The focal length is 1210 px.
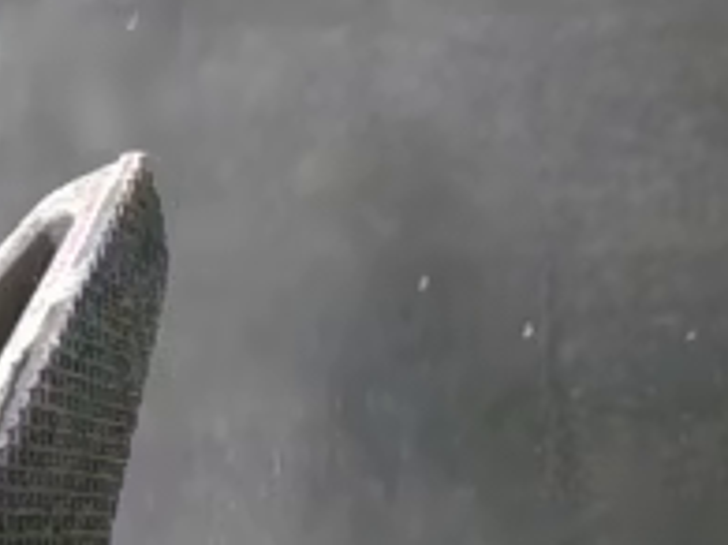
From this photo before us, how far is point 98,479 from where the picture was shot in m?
0.106

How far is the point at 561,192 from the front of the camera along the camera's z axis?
0.205 meters

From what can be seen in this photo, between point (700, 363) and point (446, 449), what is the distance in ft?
0.142

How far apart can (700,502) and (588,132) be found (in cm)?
6.6

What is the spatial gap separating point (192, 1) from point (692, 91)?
0.092 metres

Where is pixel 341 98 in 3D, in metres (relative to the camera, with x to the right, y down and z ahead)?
(-0.003, -0.031, 0.214)

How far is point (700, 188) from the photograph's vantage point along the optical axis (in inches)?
7.98

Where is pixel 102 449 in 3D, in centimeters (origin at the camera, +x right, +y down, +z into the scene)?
(-2.2, 1.5, 10.7)

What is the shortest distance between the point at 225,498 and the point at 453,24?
9.2cm

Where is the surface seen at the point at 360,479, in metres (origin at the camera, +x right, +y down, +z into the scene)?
(0.000, 0.032, 0.191)

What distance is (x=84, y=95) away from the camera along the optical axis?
21.9cm

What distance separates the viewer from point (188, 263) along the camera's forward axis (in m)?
0.206

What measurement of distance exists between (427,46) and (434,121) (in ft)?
0.050

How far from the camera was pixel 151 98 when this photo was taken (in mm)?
218

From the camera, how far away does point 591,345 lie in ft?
0.639

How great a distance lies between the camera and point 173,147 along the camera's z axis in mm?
214

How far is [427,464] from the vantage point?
191mm
